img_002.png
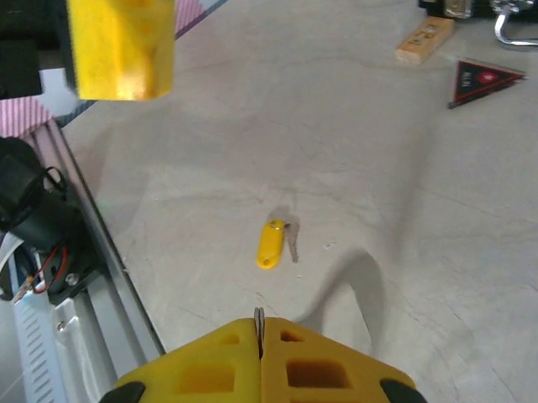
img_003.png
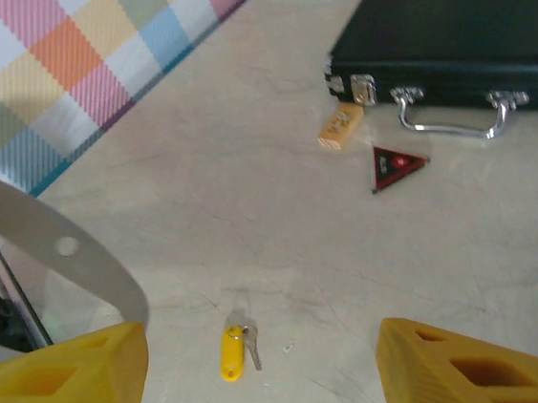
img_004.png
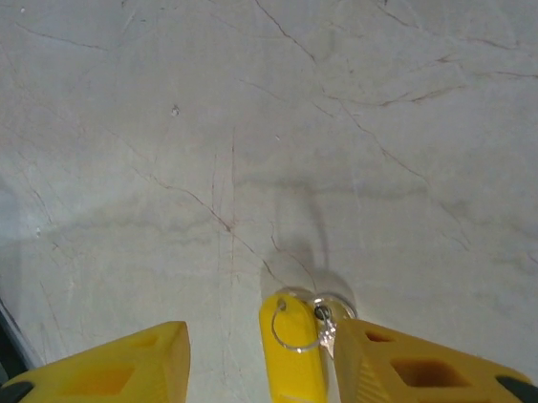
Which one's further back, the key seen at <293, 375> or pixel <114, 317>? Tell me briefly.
That would be pixel <114, 317>.

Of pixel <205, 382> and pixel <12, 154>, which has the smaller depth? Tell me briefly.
Looks like pixel <205, 382>.

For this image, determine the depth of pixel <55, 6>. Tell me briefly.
It's 7.6 inches away.

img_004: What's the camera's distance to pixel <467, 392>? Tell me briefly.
Around 2.4 inches.

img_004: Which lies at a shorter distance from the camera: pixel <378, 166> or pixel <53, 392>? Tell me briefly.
That's pixel <53, 392>.

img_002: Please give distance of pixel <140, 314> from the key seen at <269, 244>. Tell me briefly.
Estimated: 5.5 inches.

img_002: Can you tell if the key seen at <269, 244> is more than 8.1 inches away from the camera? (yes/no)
Yes

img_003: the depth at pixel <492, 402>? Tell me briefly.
Pixel <492, 402> sits about 2.3 inches away.

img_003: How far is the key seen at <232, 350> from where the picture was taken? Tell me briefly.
13.3 inches, roughly.

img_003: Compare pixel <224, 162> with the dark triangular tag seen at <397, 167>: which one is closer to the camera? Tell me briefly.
It's the dark triangular tag seen at <397, 167>.

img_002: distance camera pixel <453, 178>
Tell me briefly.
12.4 inches, roughly.

